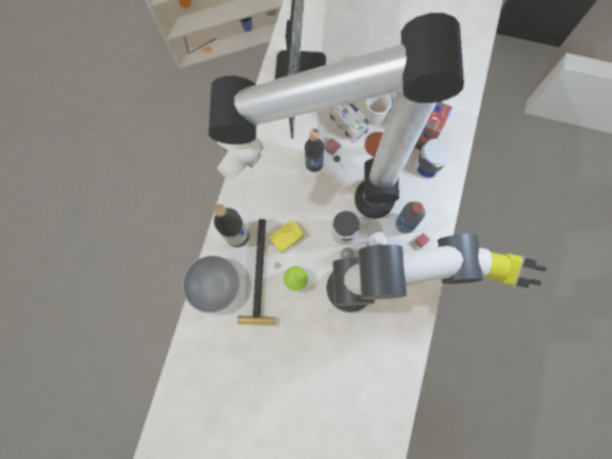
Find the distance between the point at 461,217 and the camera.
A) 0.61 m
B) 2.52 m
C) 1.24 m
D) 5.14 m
B
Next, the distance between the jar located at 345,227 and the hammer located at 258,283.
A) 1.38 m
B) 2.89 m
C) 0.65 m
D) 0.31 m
D
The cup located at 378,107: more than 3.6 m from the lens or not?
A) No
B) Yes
A
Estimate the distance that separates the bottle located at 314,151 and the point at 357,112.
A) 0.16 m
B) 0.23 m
B
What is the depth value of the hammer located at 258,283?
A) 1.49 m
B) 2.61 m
A
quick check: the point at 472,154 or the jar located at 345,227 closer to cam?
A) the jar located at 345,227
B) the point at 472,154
A
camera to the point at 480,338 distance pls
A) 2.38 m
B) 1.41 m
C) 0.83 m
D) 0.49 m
A
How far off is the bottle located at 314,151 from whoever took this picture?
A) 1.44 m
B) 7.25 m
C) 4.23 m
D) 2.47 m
A
